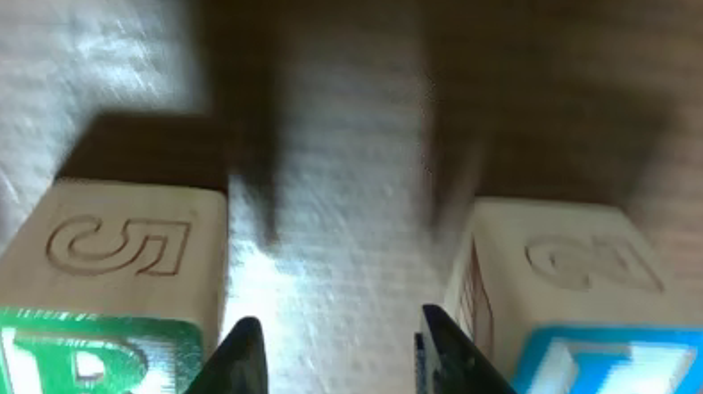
Operator: Distance of the point at (223, 2) from camera < 20cm? Yes or no?
Robot: yes
Operator: How much larger is the depth of the point at (398, 236) than that of the point at (571, 309)?
Robot: 2.5cm
Operator: The point at (291, 389) and the point at (57, 91): distance?
Robot: 7.9cm
Operator: Please tell me the depth of the point at (341, 132) as seen from the camera.
Robot: 9.6cm
